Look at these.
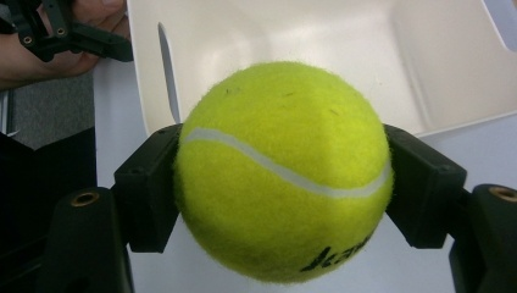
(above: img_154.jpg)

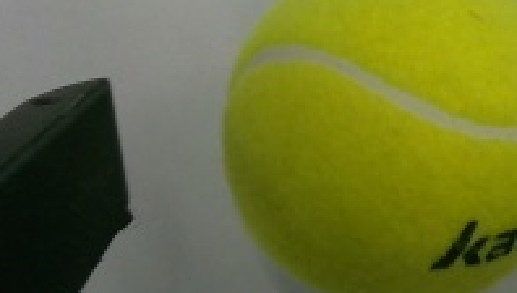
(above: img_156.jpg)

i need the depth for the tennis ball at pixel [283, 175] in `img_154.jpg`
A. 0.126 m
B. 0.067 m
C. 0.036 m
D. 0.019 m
B
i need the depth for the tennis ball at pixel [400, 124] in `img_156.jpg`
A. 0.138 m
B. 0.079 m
B
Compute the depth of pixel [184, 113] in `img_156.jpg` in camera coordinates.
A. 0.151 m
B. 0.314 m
A
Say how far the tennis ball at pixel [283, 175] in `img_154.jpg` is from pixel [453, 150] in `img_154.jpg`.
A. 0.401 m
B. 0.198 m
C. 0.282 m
C
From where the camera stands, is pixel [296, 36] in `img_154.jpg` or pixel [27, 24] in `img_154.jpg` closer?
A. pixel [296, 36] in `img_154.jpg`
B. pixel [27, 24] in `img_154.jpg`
B
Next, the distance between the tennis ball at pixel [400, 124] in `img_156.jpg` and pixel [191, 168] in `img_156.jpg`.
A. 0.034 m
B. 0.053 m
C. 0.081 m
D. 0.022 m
C
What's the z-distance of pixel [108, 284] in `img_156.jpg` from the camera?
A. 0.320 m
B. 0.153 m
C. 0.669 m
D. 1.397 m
B
